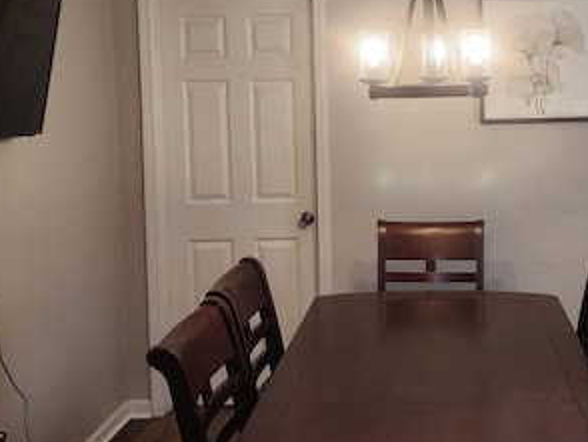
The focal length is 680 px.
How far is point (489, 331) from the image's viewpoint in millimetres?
2158

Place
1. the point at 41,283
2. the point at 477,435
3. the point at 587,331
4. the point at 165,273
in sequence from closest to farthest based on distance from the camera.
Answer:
the point at 477,435 < the point at 587,331 < the point at 41,283 < the point at 165,273

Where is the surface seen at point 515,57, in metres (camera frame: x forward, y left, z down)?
(2.88, -0.99, -0.74)

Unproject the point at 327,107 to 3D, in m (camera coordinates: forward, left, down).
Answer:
(3.11, -0.16, -0.53)

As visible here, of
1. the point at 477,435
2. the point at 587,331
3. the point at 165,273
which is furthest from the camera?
the point at 165,273

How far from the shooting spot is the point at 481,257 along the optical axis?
2624 millimetres

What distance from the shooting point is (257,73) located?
3186 millimetres

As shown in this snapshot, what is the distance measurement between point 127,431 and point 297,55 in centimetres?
190

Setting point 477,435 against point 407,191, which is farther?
point 407,191

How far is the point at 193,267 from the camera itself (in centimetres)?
342

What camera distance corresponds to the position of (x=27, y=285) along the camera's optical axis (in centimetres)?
275

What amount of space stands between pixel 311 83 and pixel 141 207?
1.00 m

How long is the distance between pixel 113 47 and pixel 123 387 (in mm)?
1609

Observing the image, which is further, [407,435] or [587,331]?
[587,331]

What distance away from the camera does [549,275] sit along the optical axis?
3044mm

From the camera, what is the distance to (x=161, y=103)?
10.8 feet

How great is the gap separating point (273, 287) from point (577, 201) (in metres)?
1.49

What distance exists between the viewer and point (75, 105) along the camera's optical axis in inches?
118

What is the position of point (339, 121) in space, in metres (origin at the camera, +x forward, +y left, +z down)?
(3.12, -0.21, -0.47)

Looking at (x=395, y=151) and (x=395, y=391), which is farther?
(x=395, y=151)

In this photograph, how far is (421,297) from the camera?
2545mm

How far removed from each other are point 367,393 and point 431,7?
110 cm

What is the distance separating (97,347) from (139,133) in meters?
0.97
